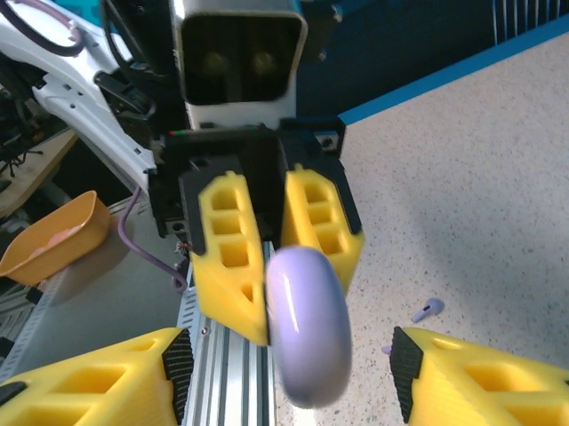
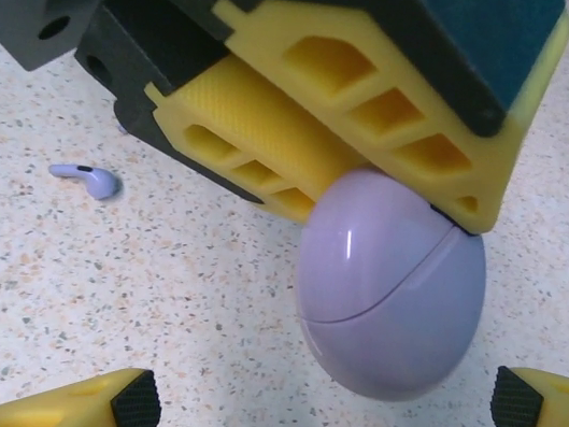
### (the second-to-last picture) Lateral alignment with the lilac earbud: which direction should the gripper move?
right

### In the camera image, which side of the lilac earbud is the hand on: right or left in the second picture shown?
right

